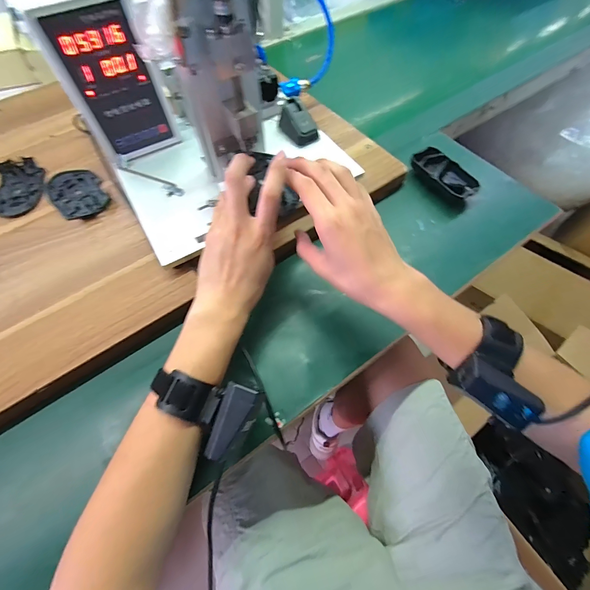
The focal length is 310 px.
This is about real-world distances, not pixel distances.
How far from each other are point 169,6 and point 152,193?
22.3 centimetres

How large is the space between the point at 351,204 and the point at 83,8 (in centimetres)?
34.8

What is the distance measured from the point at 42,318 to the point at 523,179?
1413 millimetres

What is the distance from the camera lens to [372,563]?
40.5 centimetres

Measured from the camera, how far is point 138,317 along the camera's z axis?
367 millimetres

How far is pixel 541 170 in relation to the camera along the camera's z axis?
3.446 feet

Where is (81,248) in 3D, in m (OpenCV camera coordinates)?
(-0.287, -0.063, 0.415)

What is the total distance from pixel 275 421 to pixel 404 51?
1.365 metres

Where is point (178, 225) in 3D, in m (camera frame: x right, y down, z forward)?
(-0.150, -0.090, 0.399)

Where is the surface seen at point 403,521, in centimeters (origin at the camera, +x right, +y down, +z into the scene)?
(15.1, 31.7, 43.3)

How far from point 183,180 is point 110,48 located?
15.6cm

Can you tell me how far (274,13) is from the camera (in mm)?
685

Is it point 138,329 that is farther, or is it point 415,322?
point 138,329

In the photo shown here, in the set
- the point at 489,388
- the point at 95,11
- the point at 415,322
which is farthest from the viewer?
the point at 95,11

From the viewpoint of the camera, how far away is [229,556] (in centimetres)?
39.7

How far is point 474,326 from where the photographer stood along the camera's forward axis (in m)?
0.280

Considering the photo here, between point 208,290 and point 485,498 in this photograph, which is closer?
point 208,290

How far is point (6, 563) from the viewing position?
1.038 feet

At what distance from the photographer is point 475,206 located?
0.472 metres

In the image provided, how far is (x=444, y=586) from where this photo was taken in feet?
1.210

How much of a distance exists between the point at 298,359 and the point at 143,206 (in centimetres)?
28.8

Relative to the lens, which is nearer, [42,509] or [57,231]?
[42,509]

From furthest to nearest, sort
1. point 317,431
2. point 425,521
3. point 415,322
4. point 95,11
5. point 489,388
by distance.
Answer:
point 317,431 → point 425,521 → point 95,11 → point 415,322 → point 489,388
